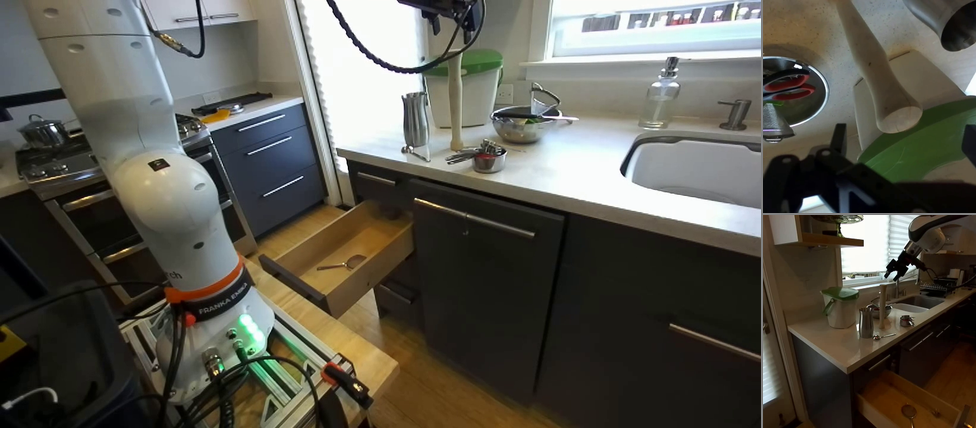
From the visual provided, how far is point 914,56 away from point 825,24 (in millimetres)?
216

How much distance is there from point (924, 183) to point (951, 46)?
28.1 cm

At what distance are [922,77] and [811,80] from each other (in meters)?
0.223

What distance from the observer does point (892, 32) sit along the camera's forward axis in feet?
1.529

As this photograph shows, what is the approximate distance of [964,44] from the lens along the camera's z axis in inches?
12.98

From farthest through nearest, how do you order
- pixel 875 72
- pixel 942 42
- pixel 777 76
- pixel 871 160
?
pixel 871 160
pixel 777 76
pixel 942 42
pixel 875 72

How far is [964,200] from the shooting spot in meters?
0.086

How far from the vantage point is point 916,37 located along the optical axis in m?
0.500

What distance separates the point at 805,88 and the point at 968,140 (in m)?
0.315

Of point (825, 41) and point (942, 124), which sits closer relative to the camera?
point (942, 124)

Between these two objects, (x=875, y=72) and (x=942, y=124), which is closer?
(x=875, y=72)

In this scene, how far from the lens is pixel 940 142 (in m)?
0.409

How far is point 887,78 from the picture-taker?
0.715 ft

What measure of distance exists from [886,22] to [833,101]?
244 millimetres

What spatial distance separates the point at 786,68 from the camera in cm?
40.3

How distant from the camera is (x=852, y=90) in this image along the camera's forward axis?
565 mm

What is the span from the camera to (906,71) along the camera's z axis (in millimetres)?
476

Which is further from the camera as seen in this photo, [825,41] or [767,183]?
[825,41]

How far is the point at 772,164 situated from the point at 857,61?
17.3 cm

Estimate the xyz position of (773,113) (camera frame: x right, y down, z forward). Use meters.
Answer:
(-0.181, 0.014, 0.406)

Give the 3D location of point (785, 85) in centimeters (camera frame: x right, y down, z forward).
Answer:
(-14.5, -3.6, 37.3)

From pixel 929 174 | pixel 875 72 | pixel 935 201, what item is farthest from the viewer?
pixel 929 174

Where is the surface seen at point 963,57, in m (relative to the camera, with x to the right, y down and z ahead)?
(0.260, -0.135, 0.608)
